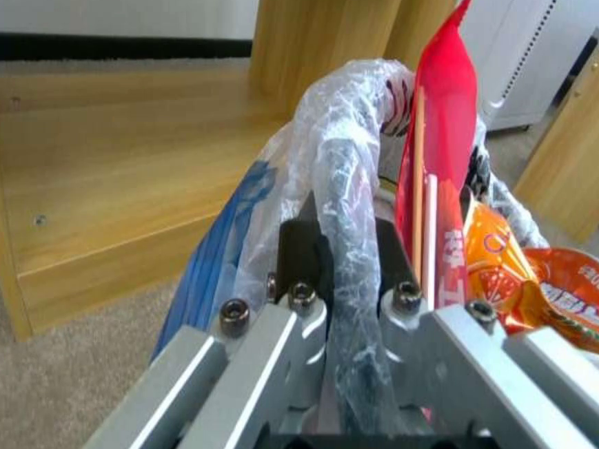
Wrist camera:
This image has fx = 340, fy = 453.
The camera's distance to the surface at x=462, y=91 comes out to 15.8 centimeters.
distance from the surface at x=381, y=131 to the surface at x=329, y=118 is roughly 4.2 centimeters
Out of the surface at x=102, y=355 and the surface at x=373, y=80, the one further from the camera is the surface at x=102, y=355.
